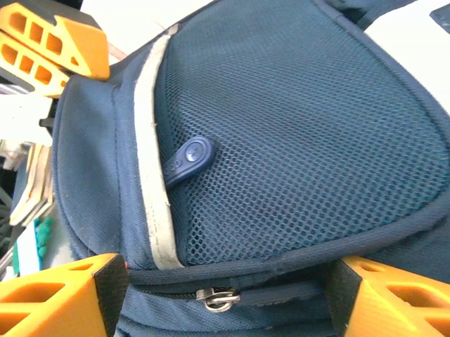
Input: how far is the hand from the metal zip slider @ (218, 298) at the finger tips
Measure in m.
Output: 0.011 m.
